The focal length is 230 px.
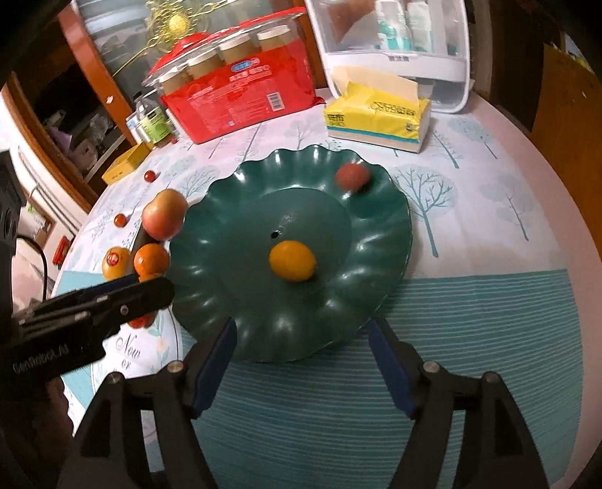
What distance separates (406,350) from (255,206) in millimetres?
219

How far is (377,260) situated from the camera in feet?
0.57

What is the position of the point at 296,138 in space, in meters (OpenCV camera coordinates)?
(-0.008, -0.170, 0.343)

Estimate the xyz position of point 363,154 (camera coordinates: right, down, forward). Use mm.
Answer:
(80, -117, 277)

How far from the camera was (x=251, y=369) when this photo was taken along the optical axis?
16.3cm

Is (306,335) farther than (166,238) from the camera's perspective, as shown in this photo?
No

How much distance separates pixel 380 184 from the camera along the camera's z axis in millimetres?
210

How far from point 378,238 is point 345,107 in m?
0.19

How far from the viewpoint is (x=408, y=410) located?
0.06 meters

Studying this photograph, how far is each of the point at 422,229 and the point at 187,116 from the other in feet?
1.51

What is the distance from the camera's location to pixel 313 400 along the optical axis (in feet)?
0.45

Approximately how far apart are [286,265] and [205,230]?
13.3cm

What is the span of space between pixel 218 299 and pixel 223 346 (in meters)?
0.11

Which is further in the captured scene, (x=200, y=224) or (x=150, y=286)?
(x=200, y=224)

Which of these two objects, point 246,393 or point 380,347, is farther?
point 246,393

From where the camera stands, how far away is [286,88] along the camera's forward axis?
0.36 meters

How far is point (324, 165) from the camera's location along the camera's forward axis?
25.4 centimetres

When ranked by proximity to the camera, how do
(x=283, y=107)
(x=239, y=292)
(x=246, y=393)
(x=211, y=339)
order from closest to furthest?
(x=211, y=339) → (x=246, y=393) → (x=239, y=292) → (x=283, y=107)

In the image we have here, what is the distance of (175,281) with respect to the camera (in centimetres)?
20.4

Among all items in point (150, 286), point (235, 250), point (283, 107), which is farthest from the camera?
point (283, 107)

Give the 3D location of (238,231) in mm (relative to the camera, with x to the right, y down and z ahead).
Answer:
(-68, -14, 243)

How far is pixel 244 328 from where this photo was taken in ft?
0.57

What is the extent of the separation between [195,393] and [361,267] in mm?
148
